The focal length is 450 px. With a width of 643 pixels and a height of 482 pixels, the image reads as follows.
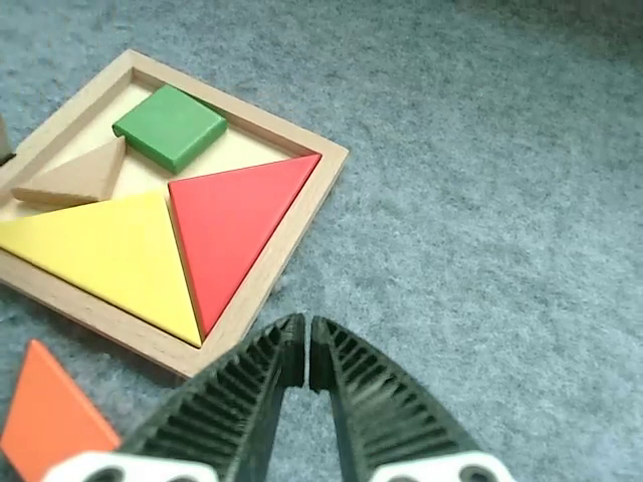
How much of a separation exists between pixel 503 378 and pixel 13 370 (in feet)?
0.586

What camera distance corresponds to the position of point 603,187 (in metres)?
0.239

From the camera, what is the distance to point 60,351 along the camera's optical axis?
0.160 metres

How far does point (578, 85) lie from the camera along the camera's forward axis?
27.6cm

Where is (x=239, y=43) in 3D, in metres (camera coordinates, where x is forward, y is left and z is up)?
(0.249, 0.052, 0.109)

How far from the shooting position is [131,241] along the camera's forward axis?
0.173m

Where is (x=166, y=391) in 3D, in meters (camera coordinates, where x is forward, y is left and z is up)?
(0.159, 0.059, -0.052)

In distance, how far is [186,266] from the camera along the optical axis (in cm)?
17.2

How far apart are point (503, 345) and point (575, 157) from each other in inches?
4.83

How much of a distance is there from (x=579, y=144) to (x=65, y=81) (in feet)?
0.876

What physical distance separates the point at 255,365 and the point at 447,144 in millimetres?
175

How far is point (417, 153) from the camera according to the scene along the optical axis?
0.230 metres

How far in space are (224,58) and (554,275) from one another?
198 millimetres

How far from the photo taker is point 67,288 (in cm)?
16.2

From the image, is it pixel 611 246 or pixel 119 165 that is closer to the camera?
pixel 119 165

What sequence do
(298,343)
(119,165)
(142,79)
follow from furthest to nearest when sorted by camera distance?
1. (142,79)
2. (119,165)
3. (298,343)

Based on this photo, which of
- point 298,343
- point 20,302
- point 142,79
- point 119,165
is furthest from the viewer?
point 142,79

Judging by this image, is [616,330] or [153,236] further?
[616,330]

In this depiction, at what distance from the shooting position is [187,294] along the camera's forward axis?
0.167m

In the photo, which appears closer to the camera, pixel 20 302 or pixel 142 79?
pixel 20 302

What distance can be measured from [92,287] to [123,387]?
3.7cm

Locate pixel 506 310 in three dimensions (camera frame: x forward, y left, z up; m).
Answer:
(0.195, -0.074, -0.030)

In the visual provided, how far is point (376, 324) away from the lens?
18.2cm
